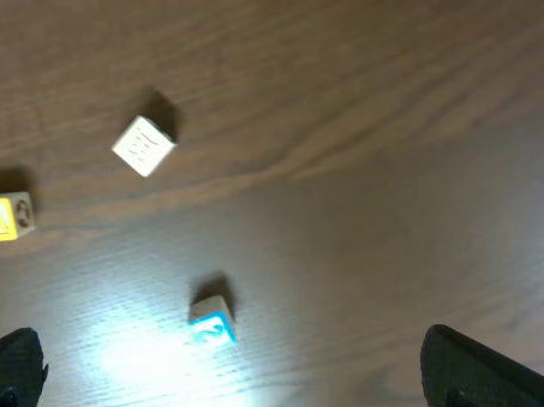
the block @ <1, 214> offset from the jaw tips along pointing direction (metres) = 0.17
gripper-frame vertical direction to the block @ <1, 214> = down
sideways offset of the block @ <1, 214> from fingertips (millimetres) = left 159
